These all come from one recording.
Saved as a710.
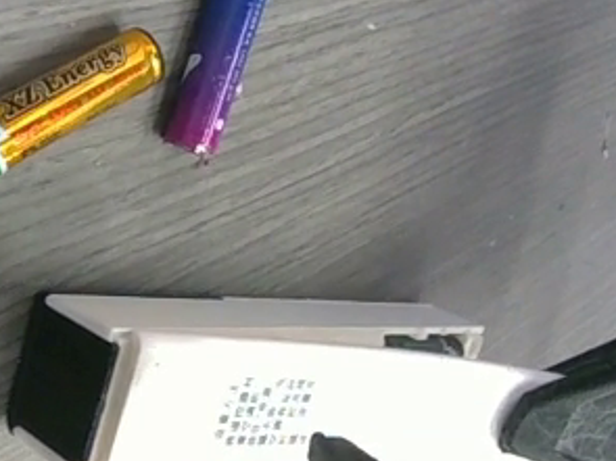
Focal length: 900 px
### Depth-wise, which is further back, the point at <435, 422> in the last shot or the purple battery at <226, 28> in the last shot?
point at <435, 422> in the last shot

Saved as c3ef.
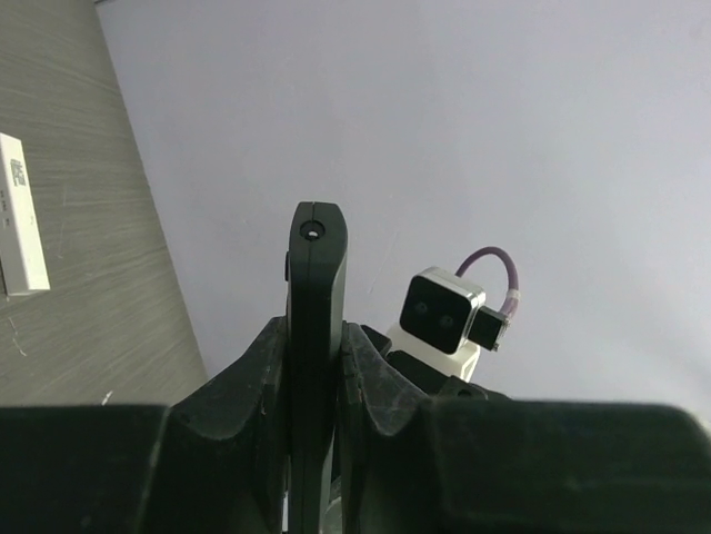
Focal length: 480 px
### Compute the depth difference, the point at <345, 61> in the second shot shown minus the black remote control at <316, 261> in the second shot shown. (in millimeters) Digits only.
671

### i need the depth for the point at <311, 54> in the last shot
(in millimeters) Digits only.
771

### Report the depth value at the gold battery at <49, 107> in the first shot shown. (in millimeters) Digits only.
139

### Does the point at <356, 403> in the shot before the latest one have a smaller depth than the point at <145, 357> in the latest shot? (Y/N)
Y

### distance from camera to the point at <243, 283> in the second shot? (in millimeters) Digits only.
818

